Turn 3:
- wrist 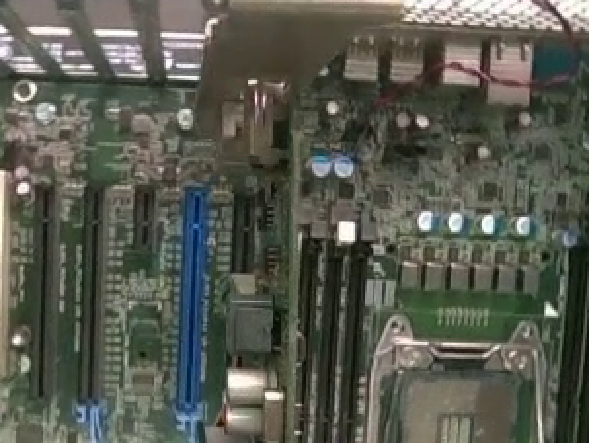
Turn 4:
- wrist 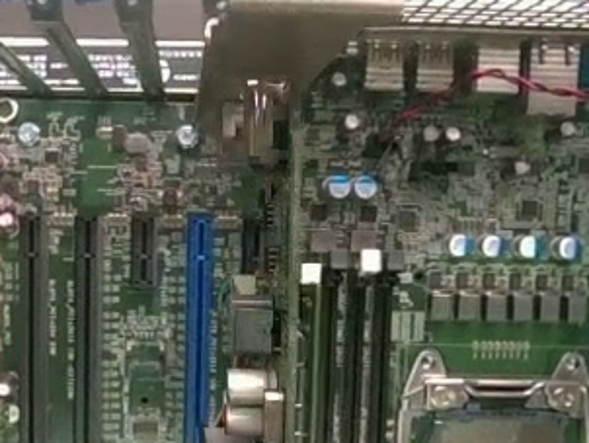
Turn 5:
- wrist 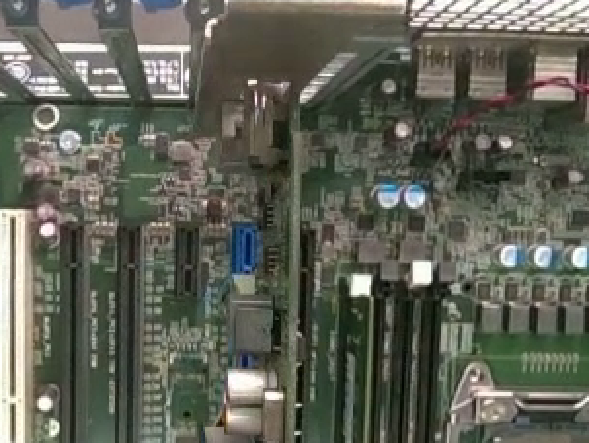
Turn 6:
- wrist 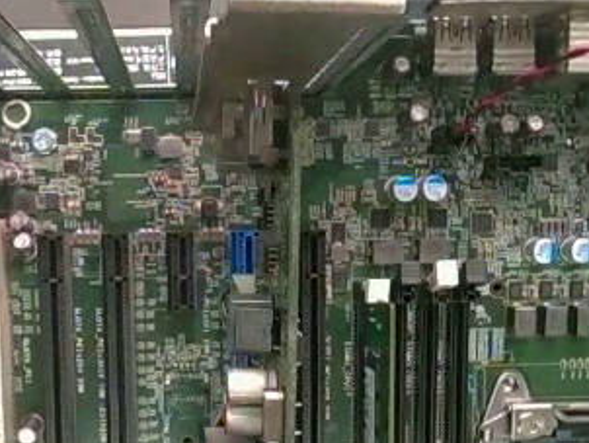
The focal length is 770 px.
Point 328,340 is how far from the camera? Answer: 25.2 cm
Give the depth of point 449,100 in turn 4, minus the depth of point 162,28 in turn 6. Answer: 12.3 cm
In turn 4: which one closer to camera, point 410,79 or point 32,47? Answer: Point 32,47
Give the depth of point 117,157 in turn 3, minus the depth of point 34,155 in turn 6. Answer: 7.5 cm
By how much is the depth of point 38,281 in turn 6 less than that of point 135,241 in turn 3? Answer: 7.4 cm
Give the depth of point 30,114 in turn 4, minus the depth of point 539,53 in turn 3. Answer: -4.8 cm
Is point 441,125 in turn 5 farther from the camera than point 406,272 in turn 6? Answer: Yes
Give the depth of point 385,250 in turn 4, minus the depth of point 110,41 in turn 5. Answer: 9.7 cm
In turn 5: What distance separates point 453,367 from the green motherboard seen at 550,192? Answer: 7.4 cm
